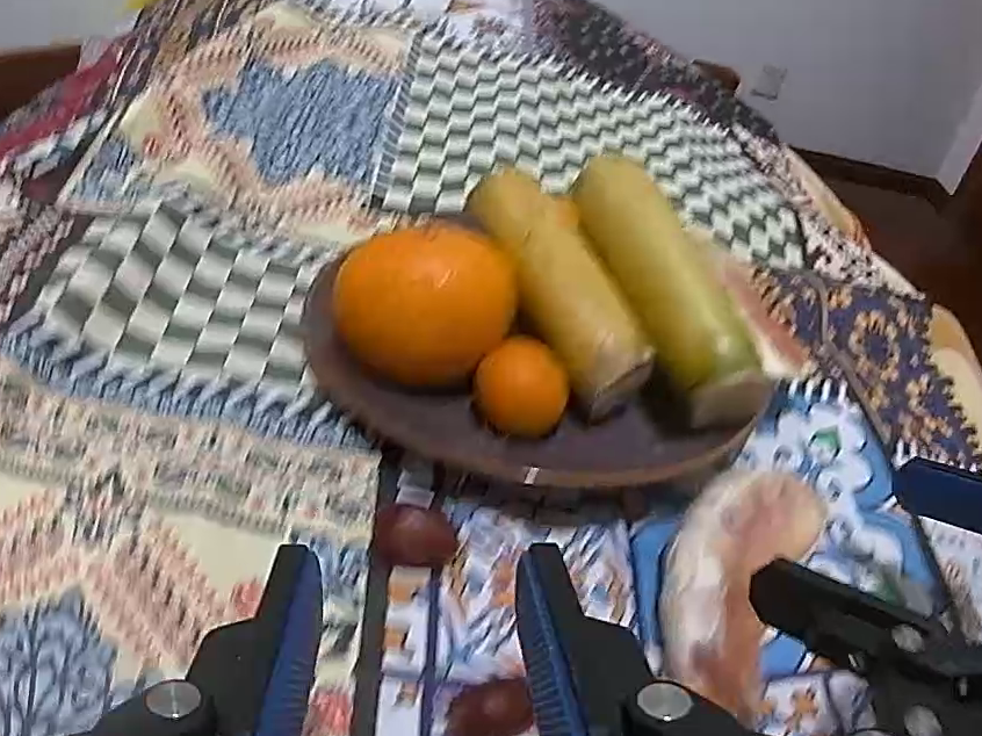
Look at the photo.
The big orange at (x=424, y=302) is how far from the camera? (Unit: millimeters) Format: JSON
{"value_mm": 243}
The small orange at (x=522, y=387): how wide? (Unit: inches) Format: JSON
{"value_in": 1.4}
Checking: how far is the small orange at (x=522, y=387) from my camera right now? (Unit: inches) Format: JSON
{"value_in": 9.4}
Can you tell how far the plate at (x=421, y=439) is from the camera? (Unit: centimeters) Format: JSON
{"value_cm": 23.1}
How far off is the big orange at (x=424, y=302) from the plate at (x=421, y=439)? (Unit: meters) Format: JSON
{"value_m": 0.047}
